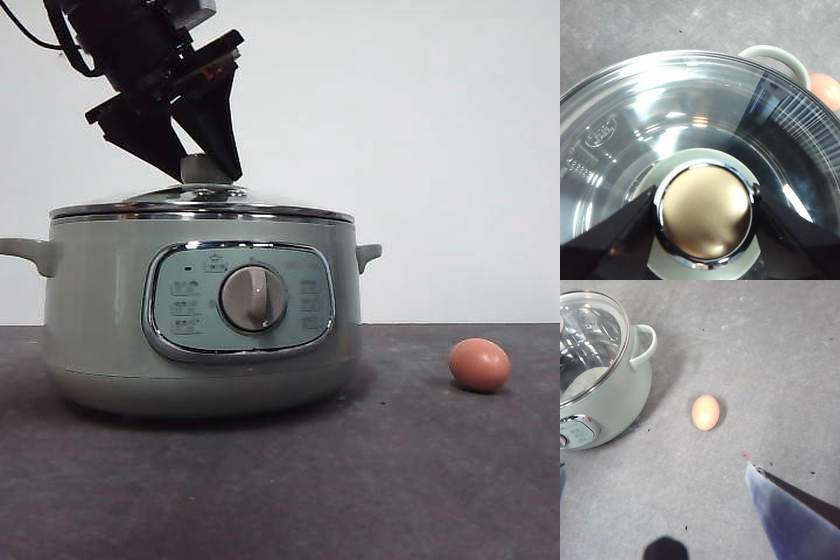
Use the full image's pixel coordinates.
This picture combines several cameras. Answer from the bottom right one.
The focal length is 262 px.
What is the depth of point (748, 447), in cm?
38.9
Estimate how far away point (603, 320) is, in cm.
42.0
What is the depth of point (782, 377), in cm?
43.0
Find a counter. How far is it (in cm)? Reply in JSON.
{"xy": [798, 367], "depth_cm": 43.2}
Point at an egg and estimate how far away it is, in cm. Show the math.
Pixel: (705, 412)
Edge pixels: (705, 394), (705, 430)
Apparent size = 430 - 394 = 36 px
True size ~ 5.6 cm
Distance = focal length * true size / apparent size = 262 * 5.6 / 36 = 40.8 cm
